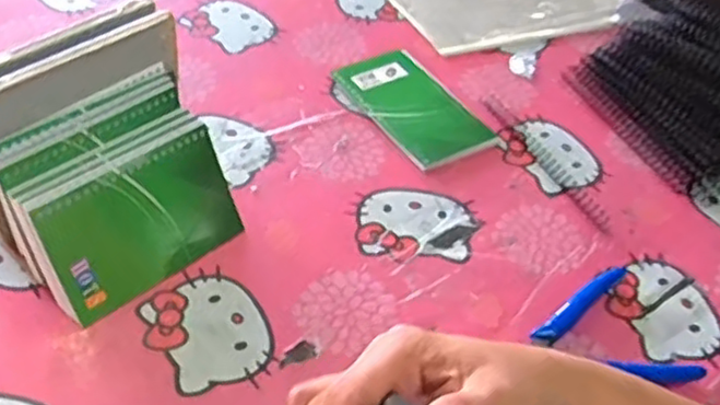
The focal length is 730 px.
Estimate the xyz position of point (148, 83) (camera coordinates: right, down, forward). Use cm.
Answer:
(-13.9, -7.7, 46.3)

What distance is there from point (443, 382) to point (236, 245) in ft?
0.75

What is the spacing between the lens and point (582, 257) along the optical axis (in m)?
0.54

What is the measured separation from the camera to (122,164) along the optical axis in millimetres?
434

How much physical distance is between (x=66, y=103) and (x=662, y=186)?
450 mm

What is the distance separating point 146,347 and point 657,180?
16.34 inches

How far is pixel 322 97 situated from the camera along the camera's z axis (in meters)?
0.62

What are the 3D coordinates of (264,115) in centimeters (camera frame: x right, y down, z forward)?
(-7.9, -7.0, 58.8)

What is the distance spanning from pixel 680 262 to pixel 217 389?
0.35 metres

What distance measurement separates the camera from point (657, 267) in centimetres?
54.5

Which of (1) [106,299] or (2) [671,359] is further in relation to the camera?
(2) [671,359]

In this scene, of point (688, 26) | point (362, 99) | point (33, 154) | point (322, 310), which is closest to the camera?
point (33, 154)

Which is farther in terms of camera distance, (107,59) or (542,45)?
(542,45)

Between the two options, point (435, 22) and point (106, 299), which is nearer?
point (106, 299)

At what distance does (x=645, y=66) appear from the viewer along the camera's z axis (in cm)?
66.5

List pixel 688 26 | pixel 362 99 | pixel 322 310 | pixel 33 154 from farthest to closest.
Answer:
1. pixel 688 26
2. pixel 362 99
3. pixel 322 310
4. pixel 33 154

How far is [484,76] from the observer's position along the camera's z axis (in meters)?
0.67

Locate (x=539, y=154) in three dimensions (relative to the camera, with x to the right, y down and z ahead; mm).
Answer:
(140, -37, 607)

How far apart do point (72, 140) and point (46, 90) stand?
0.108ft

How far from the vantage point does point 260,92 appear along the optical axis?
60.9 centimetres

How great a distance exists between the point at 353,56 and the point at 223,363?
0.33 m

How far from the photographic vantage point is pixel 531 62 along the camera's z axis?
0.69 m

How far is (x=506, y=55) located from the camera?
699mm
